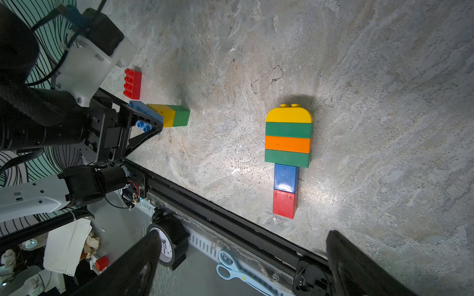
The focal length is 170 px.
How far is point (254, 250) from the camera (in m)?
0.323
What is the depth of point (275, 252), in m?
0.305
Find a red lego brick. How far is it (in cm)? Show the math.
Pixel: (285, 199)
Endpoints: (284, 216), (285, 191)
Size in pixels = sqrt((285 - 284)^2 + (216 - 191)^2) = 25 px
True size: about 3.7 cm
Depth = focal length * true size / size in pixels = 170 * 3.7 / 25 = 25.2 cm
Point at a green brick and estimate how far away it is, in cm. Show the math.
Pixel: (293, 130)
Endpoints: (265, 129), (311, 130)
Size in pixels = sqrt((311 - 265)^2 + (130 - 129)^2) = 46 px
True size: about 6.3 cm
Depth = focal length * true size / size in pixels = 170 * 6.3 / 46 = 23.3 cm
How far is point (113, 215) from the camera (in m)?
0.587
